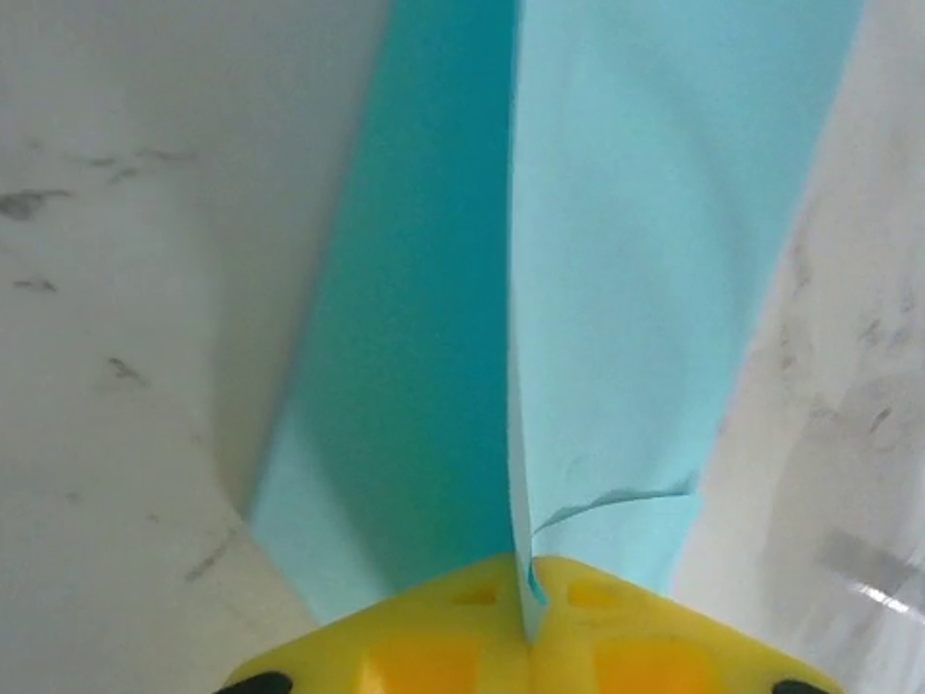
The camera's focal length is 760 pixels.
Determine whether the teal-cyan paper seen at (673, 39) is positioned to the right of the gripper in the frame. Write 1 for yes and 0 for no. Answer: 1
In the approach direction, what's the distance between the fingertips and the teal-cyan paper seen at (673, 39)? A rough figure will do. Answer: That'd be 5cm.
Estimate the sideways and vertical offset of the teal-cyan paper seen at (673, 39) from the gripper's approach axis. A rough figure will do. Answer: It's 2cm to the right and 6cm up in the gripper's frame.
